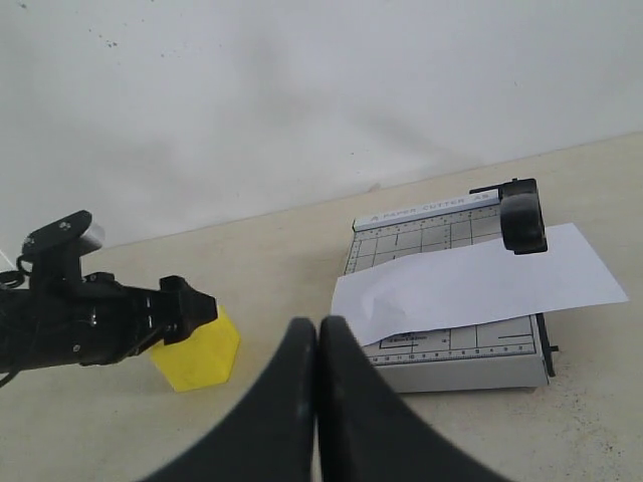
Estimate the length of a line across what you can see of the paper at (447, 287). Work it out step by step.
Real size ≈ 23.2 cm
Edges: (332, 307), (601, 262)
Size in the image = sqrt((601 - 332)^2 + (307 - 262)^2) = 273 px
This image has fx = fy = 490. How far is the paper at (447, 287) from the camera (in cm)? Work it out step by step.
Depth = focal length * real size / size in the image = 490 * 23.2 / 273 = 41.6 cm
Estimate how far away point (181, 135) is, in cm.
75.9
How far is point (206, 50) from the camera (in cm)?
66.7
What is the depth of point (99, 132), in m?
0.80
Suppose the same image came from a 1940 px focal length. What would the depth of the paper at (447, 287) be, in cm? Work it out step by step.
Depth = focal length * real size / size in the image = 1940 * 23.2 / 273 = 164.9 cm
